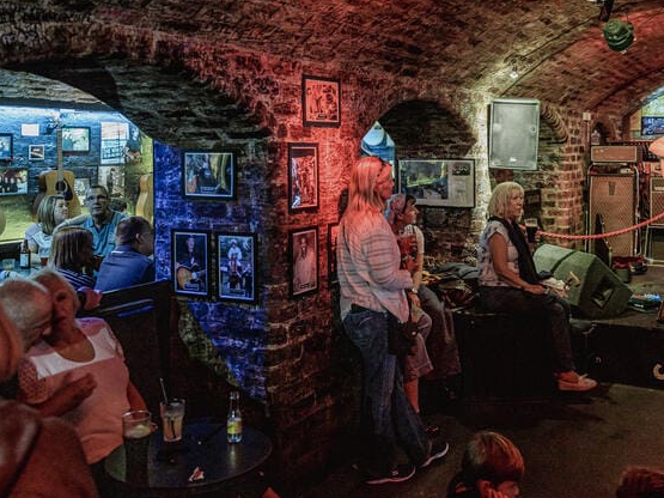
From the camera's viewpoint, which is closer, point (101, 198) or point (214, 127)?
point (214, 127)

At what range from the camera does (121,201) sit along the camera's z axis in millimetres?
10710

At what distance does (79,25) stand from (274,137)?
55.0 inches

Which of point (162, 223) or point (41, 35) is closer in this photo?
point (41, 35)

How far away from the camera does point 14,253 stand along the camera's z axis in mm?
8880

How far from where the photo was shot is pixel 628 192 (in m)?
10.6

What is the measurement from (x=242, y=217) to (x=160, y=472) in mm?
1921

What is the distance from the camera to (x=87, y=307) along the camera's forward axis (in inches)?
137

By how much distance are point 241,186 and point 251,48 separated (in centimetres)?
82

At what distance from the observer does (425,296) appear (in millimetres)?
5552

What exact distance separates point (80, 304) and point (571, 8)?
466 centimetres

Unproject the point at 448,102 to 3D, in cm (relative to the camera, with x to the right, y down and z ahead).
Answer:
(104, -132, 681)

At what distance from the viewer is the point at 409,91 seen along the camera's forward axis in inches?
241

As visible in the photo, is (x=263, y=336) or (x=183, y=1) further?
(x=263, y=336)

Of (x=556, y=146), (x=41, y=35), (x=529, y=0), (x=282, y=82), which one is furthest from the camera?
(x=556, y=146)

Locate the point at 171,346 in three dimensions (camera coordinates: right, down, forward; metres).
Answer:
(-1.02, 0.63, 5.03)

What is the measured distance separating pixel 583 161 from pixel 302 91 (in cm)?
694

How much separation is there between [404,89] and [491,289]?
172 cm

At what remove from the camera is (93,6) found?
3485 millimetres

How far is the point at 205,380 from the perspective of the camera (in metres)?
4.96

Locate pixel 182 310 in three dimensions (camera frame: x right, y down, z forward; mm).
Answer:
(-947, 396, 5029)

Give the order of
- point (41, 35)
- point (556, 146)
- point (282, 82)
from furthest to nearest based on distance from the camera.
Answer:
1. point (556, 146)
2. point (282, 82)
3. point (41, 35)

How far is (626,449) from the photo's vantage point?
4.93 m
